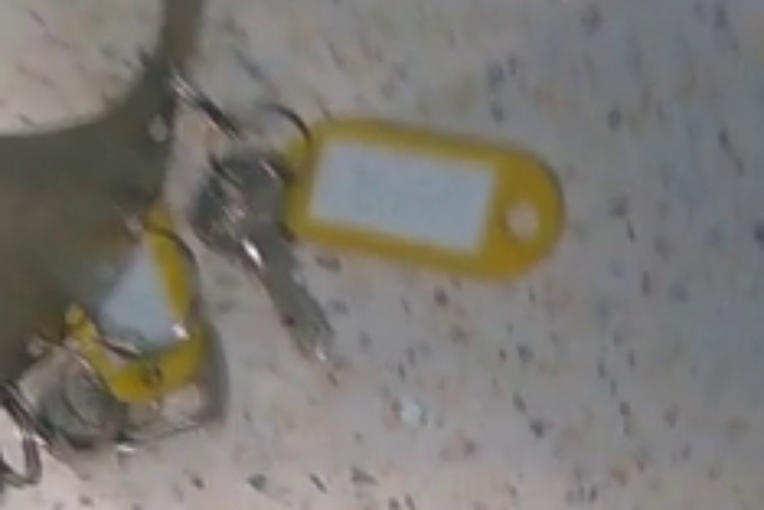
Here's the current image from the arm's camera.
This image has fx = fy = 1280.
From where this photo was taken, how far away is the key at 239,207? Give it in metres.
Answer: It's roughly 0.22 m from the lens.
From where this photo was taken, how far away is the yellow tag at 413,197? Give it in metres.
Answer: It's roughly 0.22 m from the lens.
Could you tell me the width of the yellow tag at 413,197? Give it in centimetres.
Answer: Maybe 2 cm.
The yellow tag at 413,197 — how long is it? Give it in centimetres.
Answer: Roughly 5 cm.
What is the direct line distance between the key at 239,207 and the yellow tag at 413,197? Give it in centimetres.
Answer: That's roughly 3 cm.
